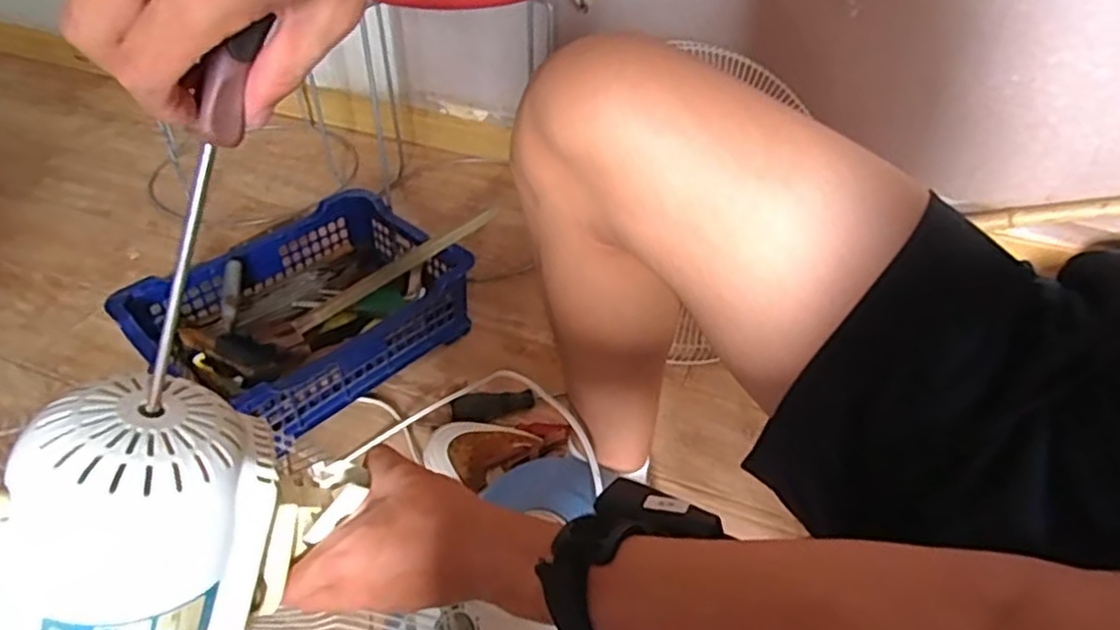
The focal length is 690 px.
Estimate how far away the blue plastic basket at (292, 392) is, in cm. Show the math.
Opposite edges: (105, 309), (472, 256)
Physical size ≈ 47.1 cm
Size in pixels = √((472 - 105)² + (309 - 256)²) = 371 px
Distance from the camera = focal length · physical size / size in pixels = 690 · 47.1 / 371 = 87.6 cm
